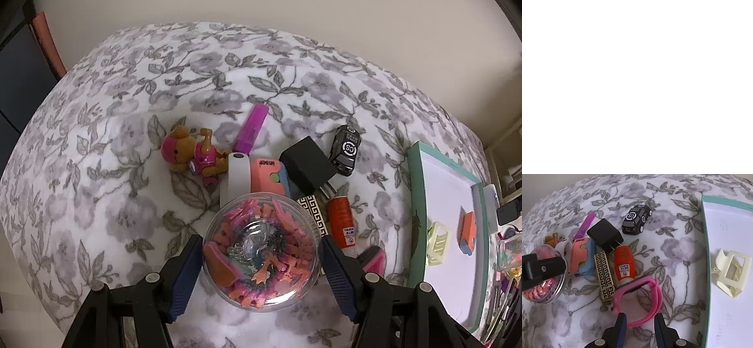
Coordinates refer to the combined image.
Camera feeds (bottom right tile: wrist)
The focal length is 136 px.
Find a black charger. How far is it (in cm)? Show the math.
Pixel: (603, 234)
Edge pixels: (595, 244), (615, 227)
Span in the image = √((615 - 595)² + (244 - 227)²) = 26 px
Real span ≈ 4.0 cm
Distance from the camera = focal length · real span / span in the image = 136 · 4.0 / 26 = 20.9 cm
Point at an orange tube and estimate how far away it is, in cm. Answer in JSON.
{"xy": [624, 264], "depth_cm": 17.6}
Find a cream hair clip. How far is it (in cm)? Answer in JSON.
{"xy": [731, 273], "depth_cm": 14.2}
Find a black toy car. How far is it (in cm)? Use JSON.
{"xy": [636, 219], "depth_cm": 19.8}
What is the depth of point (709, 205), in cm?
19.4
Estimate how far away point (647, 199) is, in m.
0.25
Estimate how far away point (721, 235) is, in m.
0.18
